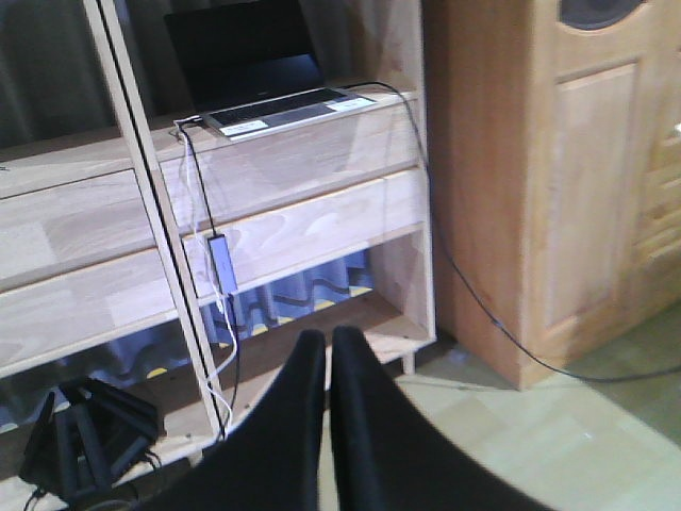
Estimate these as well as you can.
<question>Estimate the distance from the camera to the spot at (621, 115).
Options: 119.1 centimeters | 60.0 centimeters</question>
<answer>119.1 centimeters</answer>
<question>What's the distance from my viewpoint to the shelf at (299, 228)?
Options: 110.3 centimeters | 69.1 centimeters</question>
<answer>110.3 centimeters</answer>
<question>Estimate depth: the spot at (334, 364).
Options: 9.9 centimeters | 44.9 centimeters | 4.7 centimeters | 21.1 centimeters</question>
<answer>9.9 centimeters</answer>
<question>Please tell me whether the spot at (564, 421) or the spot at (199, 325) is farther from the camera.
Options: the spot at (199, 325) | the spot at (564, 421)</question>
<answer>the spot at (564, 421)</answer>
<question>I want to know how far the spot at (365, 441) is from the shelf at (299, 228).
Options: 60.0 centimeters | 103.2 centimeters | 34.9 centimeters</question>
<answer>103.2 centimeters</answer>
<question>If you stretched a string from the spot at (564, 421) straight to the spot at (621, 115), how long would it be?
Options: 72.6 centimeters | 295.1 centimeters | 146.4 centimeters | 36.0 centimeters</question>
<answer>72.6 centimeters</answer>
